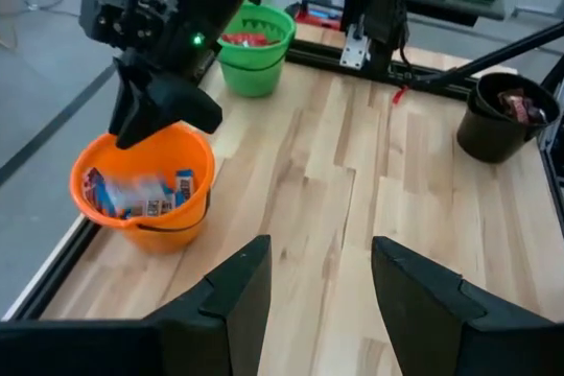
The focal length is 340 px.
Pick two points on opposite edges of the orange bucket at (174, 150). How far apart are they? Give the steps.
Physical size: about 17.3 cm
Edge pixels: (90, 144), (206, 212)
Size in pixels = sqrt((206 - 90)^2 + (212 - 144)^2) = 134 px
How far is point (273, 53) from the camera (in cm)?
60.8
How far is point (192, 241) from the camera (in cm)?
51.1
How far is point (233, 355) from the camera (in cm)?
6.1
